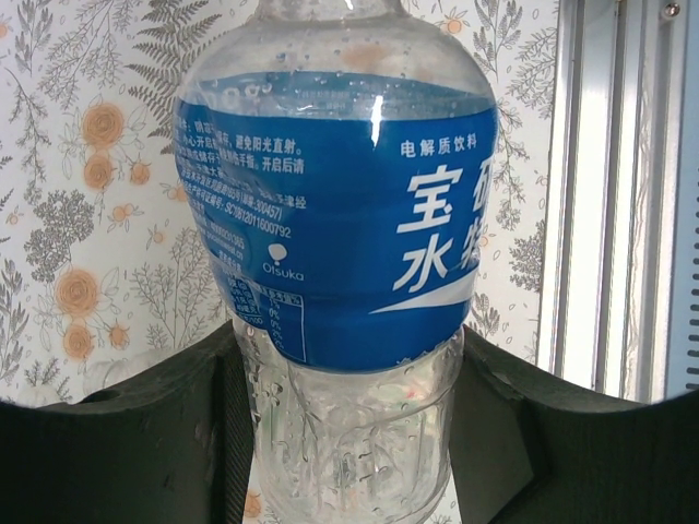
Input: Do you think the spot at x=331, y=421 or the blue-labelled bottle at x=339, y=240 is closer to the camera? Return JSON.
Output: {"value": "blue-labelled bottle at x=339, y=240"}
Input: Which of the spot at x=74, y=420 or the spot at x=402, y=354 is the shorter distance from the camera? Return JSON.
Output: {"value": "spot at x=74, y=420"}
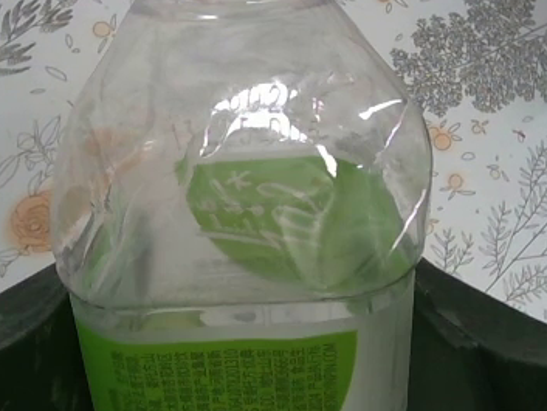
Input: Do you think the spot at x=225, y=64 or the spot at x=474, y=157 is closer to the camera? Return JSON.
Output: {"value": "spot at x=225, y=64"}
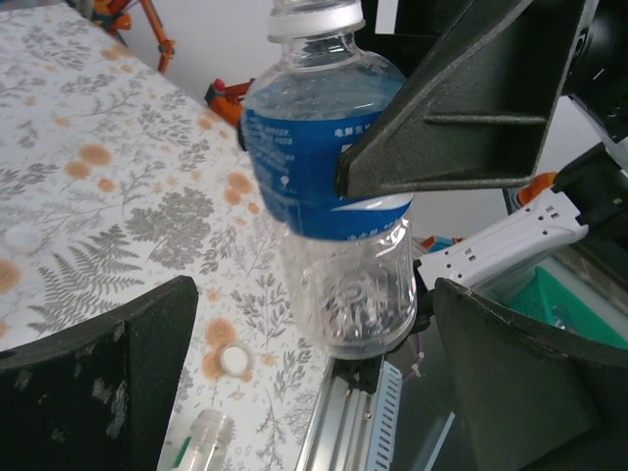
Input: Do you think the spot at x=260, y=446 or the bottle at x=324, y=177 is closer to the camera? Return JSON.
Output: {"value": "bottle at x=324, y=177"}
